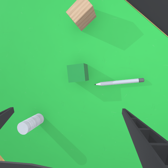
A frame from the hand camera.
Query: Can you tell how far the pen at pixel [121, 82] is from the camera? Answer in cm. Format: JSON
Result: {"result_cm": 28.0}
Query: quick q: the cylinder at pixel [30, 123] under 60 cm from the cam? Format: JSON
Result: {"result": true}
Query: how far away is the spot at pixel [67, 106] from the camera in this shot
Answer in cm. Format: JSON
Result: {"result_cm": 32.5}
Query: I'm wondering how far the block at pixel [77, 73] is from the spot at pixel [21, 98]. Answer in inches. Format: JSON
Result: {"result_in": 7.9}
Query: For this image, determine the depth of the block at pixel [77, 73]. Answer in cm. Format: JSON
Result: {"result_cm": 27.1}
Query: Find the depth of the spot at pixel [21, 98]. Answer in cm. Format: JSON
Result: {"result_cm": 35.8}
